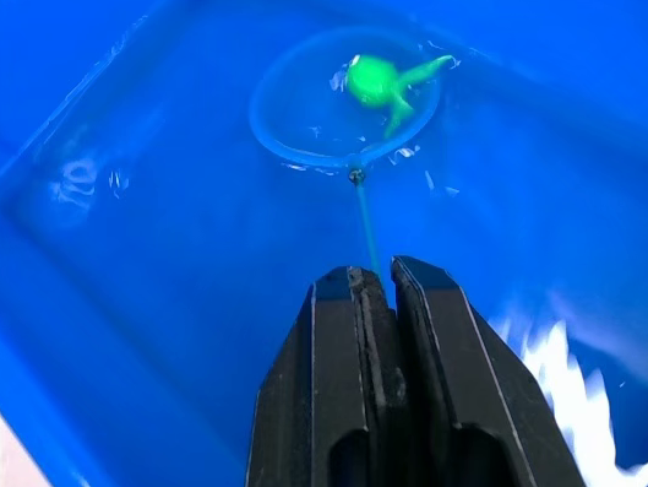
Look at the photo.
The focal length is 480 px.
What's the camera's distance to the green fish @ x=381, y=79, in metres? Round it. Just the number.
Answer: 0.16
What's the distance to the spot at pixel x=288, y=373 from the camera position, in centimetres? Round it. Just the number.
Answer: 7
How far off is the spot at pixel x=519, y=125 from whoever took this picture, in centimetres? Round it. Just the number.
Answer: 15
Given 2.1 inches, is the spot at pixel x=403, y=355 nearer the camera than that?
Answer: no
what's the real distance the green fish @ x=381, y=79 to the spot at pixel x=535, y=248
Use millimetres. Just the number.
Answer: 73
